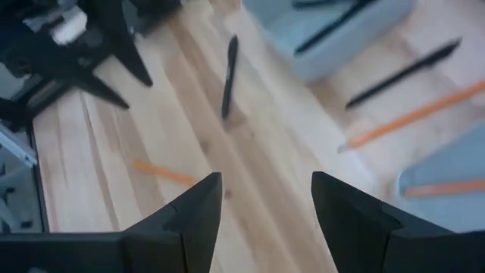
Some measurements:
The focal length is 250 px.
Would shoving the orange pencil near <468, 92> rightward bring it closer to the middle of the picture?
no
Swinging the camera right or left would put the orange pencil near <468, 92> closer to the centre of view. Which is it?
right
